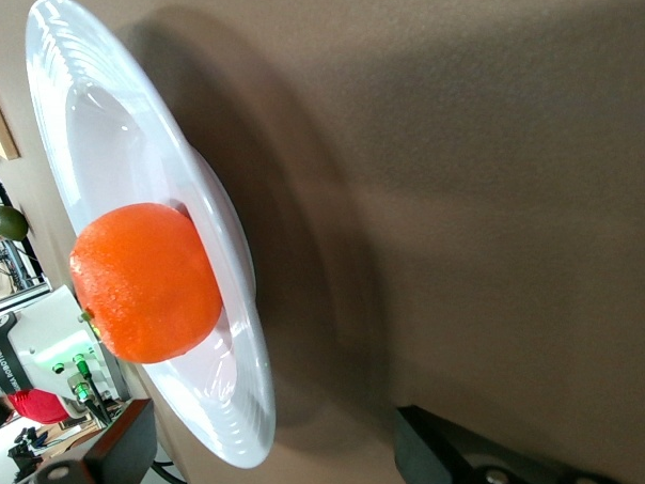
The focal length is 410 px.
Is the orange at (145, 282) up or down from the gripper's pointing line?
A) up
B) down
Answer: A) up
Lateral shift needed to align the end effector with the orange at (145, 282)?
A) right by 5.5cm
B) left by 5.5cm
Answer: B) left by 5.5cm
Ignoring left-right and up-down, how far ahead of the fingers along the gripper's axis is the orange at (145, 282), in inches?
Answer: 0.4in
